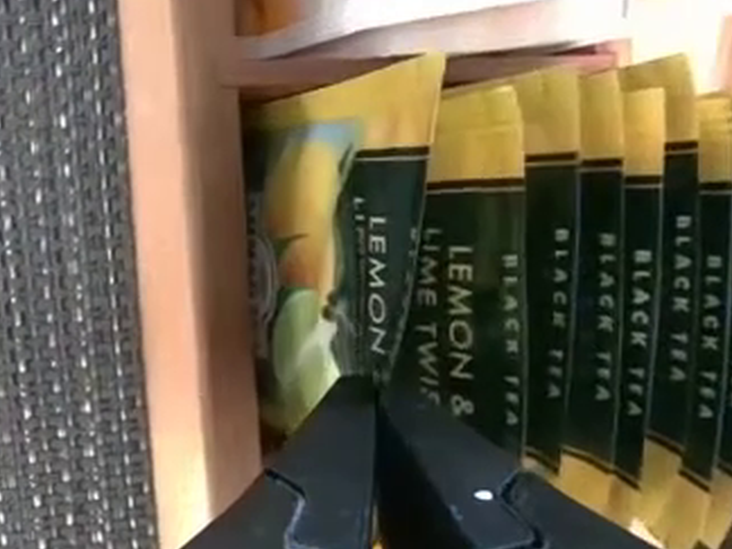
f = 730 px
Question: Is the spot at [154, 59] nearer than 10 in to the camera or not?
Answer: Yes.

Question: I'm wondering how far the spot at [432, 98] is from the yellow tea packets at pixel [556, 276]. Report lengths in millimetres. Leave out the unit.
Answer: 30

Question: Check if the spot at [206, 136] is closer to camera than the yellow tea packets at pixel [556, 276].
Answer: No.

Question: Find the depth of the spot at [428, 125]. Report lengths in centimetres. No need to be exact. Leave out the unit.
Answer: 10

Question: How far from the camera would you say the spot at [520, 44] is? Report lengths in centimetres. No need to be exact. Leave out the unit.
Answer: 10

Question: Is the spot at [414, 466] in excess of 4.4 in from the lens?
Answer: No.

